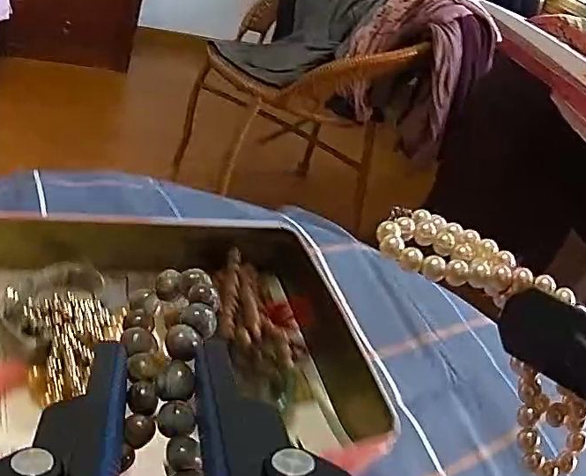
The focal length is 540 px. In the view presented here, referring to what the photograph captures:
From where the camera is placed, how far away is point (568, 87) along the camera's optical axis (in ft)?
4.02

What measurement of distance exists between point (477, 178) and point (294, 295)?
1.43 m

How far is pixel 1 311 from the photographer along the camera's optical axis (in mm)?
221

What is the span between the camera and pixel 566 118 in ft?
4.22

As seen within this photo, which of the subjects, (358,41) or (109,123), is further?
(109,123)

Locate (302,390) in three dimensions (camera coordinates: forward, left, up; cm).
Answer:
(29.2, -0.8, -8.4)

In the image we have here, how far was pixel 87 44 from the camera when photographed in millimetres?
1900

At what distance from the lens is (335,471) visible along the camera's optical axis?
0.08 m

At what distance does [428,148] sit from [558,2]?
172.9cm

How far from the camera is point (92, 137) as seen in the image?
62.57 inches

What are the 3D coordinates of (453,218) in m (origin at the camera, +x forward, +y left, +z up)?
(1.727, -0.530, 0.060)

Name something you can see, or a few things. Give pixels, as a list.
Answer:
- pearl necklace (457, 253)

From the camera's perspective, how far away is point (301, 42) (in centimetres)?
141.3

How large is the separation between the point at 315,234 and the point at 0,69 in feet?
6.02

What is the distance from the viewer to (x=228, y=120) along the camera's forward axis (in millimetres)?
1860

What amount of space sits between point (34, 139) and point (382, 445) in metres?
1.53

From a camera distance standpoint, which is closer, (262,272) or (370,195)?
(262,272)

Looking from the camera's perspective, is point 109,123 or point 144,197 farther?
point 109,123
